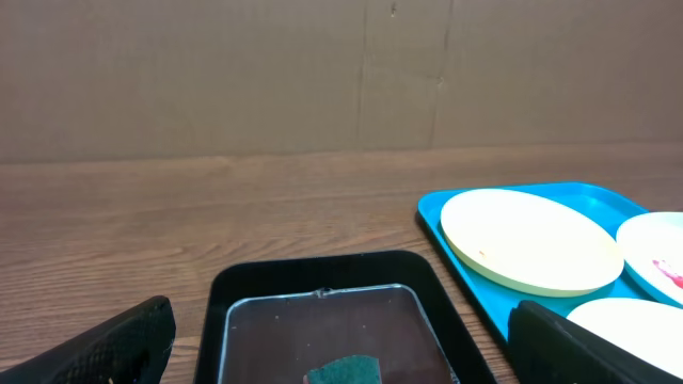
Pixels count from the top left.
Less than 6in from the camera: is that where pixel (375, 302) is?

nope

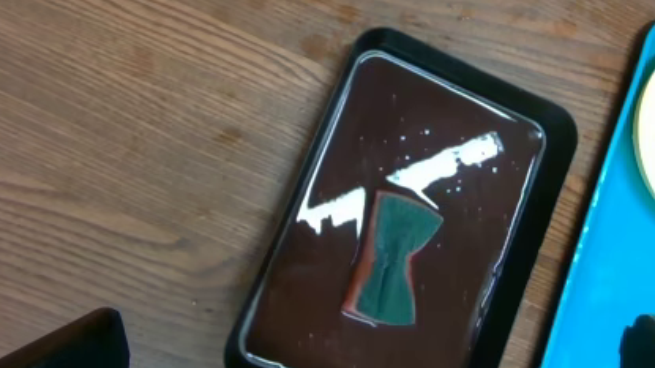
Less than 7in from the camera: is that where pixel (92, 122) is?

nope

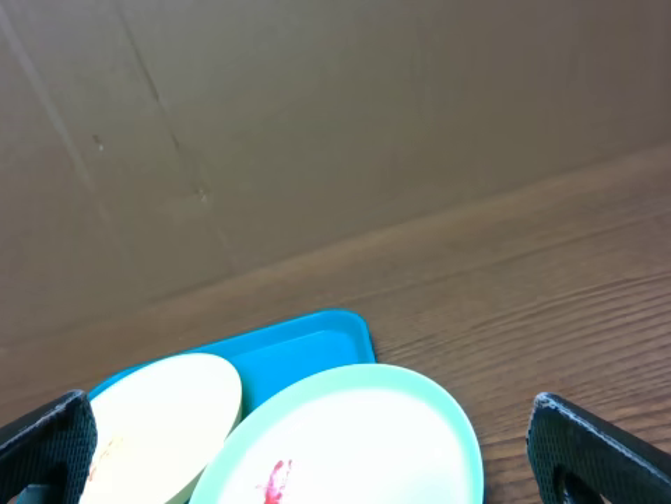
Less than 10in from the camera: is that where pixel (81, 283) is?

nope

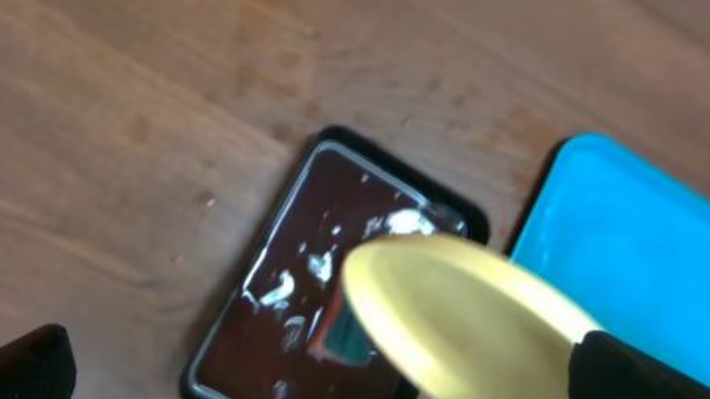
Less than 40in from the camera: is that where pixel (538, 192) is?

yep

